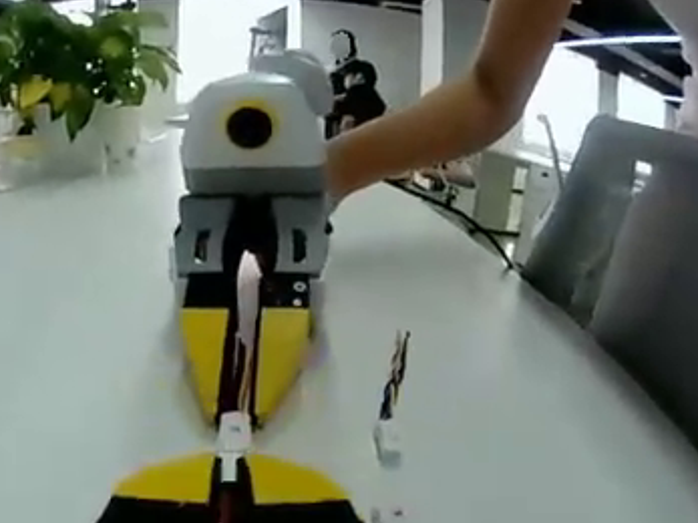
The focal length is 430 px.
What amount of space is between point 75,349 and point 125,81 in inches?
22.97

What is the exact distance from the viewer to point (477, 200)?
3743mm

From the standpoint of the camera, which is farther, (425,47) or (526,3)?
(425,47)

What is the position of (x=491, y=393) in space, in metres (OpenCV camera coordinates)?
(0.074, 0.063, 0.195)

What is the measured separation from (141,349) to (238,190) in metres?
0.100

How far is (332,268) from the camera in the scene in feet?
1.067

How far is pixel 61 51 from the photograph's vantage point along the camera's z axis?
46.6 centimetres

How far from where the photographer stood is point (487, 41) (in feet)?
1.140

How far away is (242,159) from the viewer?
0.208 m

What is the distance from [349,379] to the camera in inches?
7.60

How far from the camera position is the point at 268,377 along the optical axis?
158 millimetres

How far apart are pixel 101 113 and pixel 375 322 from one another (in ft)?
1.852

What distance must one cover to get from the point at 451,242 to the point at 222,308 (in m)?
0.317

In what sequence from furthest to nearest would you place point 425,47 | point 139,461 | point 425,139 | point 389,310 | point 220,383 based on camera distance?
point 425,47 > point 425,139 > point 389,310 > point 220,383 > point 139,461

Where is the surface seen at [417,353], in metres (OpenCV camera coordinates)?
(0.038, 0.048, 0.223)

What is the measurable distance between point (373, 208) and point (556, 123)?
4.697 metres

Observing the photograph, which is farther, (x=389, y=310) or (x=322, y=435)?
(x=389, y=310)

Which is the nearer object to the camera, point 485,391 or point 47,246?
point 485,391

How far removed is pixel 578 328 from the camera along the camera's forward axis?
11.00 inches

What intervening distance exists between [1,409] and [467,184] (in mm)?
3537

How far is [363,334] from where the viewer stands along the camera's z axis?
0.768 ft

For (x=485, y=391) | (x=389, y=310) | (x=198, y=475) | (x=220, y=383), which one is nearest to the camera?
(x=198, y=475)

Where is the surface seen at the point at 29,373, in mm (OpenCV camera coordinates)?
(-139, 52, 144)
